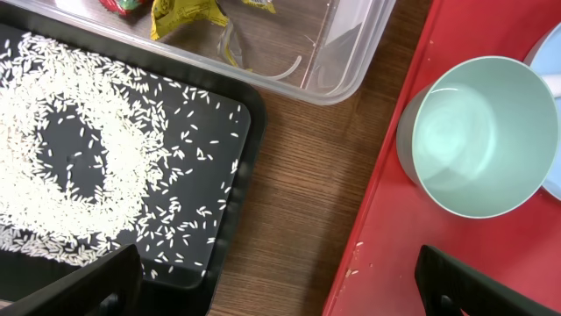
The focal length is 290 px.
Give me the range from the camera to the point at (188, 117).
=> 22.3 centimeters
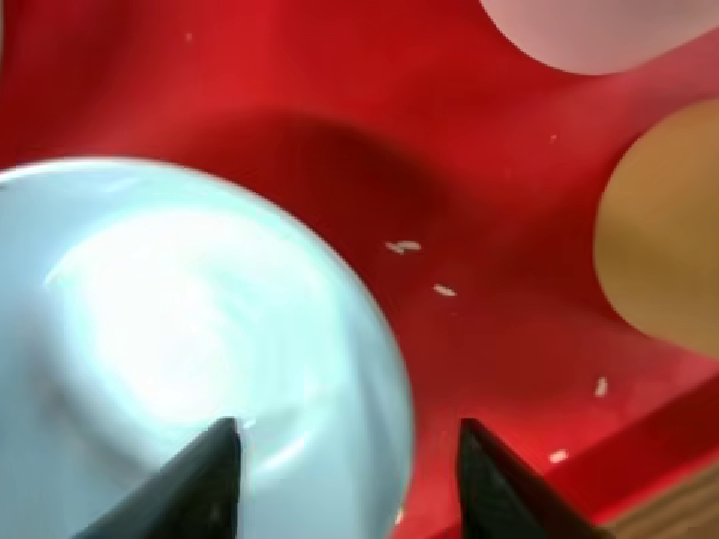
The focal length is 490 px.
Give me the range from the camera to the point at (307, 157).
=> 13.3 centimeters
